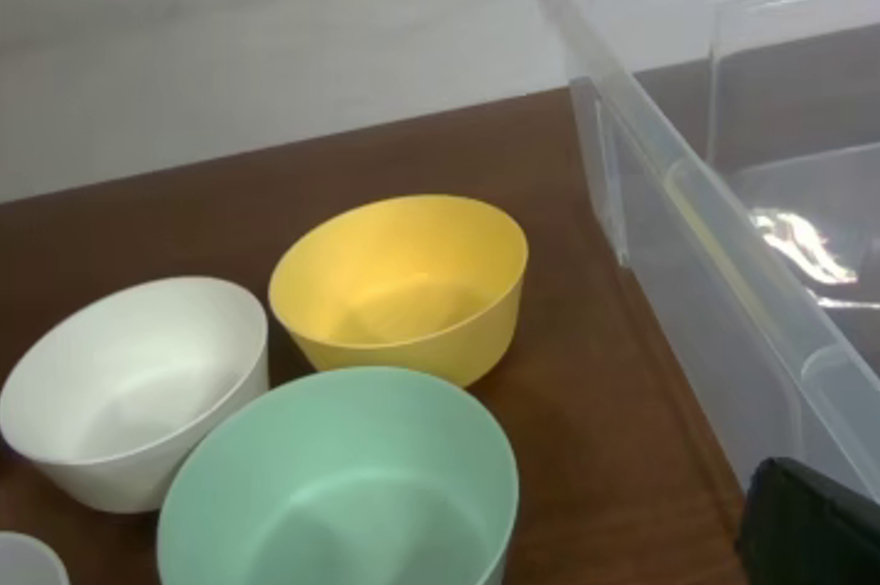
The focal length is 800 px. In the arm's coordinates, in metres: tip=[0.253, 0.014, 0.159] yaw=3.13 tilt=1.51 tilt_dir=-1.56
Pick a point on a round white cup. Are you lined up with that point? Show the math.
Round white cup: pixel (136, 374)
Where the gripper would land if it went straight down: below the picture
Gap right in the picture ≈ -0.152 m
Gap up in the picture ≈ 0.237 m
Picture right, in the arm's axes = (cos(yaw), sin(yaw)) = (cos(3.13), sin(3.13)) = (-1.000, 0.012)
Picture up, in the arm's axes = (-sin(yaw), cos(yaw)) = (-0.012, -1.000)
Move = gap right * picture right + gap up * picture up = -0.152 * (-1.000, 0.012) + 0.237 * (-0.012, -1.000) = (0.149, -0.239) m
New position = tip + move = (0.253, 0.014) + (0.149, -0.239) = (0.402, -0.225) m
Distance to move = sqrt(0.149^2 + (-0.239)^2) = 0.282 m
Lined up (within 0.02 m)? 0.282 >= 0.02, so no
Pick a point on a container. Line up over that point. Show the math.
Container: pixel (864, 62)
Where the gripper would land if it went straight down: below the picture
Gap right in the picture ≈ 0.249 m
Gap up in the picture ≈ 0.357 m
Picture right, in the arm's axes = (cos(yaw), sin(yaw)) = (cos(3.13), sin(3.13)) = (-1.000, 0.012)
Picture up, in the arm's axes = (-sin(yaw), cos(yaw)) = (-0.012, -1.000)
Move = gap right * picture right + gap up * picture up = 0.249 * (-1.000, 0.012) + 0.357 * (-0.012, -1.000) = (-0.253, -0.354) m
New position = tip + move = (0.253, 0.014) + (-0.253, -0.354) = (0.000, -0.340) m
Distance to move = sqrt((-0.253)^2 + (-0.354)^2) = 0.435 m
Lined up before moving (within 0.02 m)? 0.435 >= 0.02, so no
